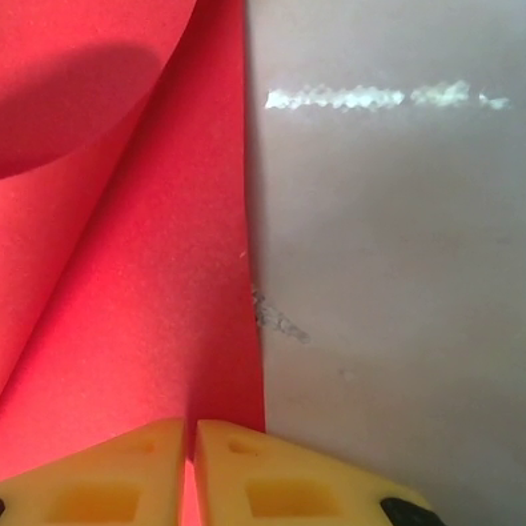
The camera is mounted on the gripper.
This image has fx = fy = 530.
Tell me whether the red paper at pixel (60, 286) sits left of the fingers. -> yes
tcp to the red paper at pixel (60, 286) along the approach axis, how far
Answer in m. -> 0.016 m
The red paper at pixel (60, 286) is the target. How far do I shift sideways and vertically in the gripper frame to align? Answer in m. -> left: 0.025 m, then up: 0.023 m
